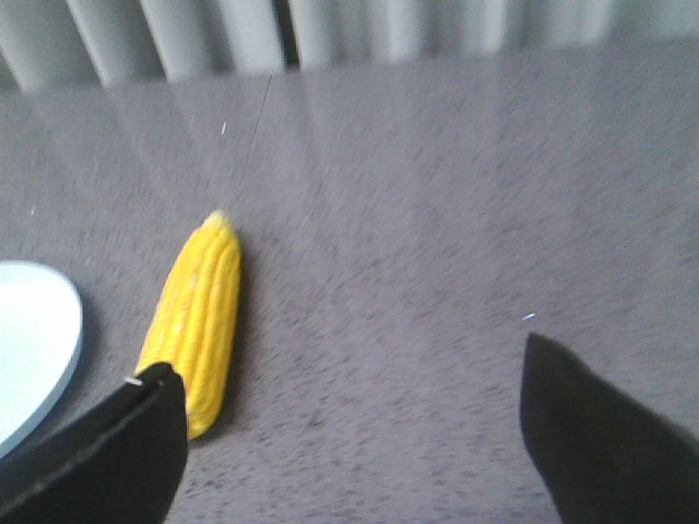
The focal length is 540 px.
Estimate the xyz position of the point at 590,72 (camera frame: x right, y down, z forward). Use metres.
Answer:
(0.262, -0.190, 0.582)

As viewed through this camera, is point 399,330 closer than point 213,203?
Yes

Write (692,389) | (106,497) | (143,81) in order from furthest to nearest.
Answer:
(143,81)
(692,389)
(106,497)

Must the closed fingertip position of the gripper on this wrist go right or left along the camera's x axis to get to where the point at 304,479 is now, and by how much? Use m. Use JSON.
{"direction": "left", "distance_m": 0.025}

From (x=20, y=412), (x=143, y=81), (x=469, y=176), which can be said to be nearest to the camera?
(x=20, y=412)

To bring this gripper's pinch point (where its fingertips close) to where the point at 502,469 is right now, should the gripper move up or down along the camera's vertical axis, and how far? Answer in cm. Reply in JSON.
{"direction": "down", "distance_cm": 8.2}

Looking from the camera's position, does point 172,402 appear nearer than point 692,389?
Yes

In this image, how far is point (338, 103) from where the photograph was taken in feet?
1.96

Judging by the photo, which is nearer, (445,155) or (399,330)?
(399,330)

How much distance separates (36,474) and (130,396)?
0.02 meters

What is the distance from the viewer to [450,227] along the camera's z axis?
42.2 cm

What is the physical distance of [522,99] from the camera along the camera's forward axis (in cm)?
55.6

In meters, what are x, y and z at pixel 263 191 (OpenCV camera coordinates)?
(-0.074, -0.052, 0.484)

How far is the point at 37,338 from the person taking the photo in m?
0.37

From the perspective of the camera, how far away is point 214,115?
60.3 cm

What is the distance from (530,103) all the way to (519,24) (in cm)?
16.5

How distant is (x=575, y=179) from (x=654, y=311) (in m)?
0.14

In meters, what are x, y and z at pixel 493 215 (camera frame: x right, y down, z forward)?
(0.117, -0.027, 0.428)

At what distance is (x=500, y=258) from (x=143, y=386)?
329mm

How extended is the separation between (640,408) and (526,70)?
583 mm

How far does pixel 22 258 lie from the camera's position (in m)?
0.45

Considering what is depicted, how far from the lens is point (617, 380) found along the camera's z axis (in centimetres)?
31.1

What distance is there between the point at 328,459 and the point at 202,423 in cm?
7.1

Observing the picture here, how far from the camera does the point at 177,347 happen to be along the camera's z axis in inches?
11.83

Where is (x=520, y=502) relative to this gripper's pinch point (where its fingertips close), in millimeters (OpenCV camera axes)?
(83, 93, 152)

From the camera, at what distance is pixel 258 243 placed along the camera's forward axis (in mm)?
432

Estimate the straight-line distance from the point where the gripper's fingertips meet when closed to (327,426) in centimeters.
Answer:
20.5
